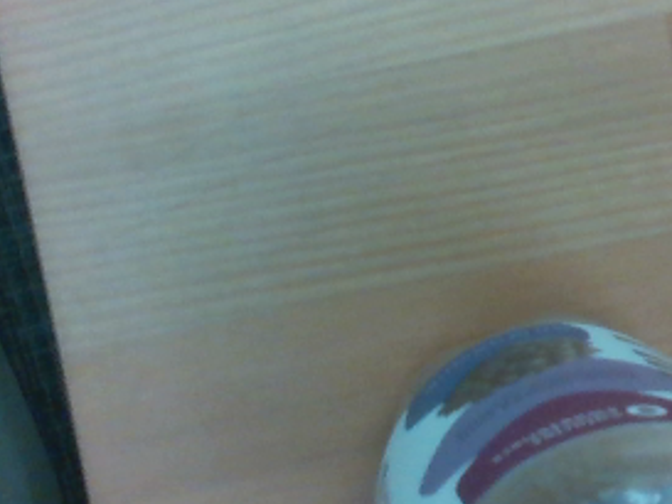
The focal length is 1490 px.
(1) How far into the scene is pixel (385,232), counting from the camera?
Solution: 299 mm
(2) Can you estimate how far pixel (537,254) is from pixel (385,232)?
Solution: 31 mm
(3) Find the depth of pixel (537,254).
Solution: 300 mm
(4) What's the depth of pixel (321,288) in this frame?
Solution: 300 mm
